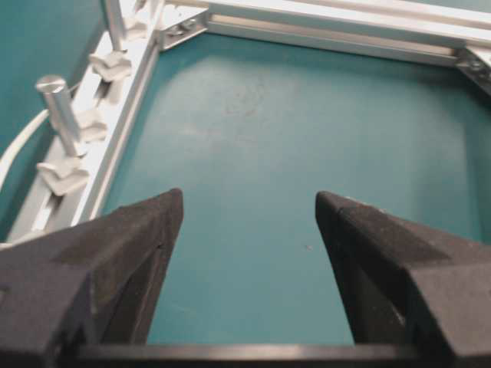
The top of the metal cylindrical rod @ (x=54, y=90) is 82 mm above the table.
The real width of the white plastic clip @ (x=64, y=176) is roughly 19 mm.
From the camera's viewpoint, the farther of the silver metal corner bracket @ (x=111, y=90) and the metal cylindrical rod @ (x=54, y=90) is the silver metal corner bracket.
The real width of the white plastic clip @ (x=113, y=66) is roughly 22 mm.
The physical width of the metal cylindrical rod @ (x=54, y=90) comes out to 11 mm.
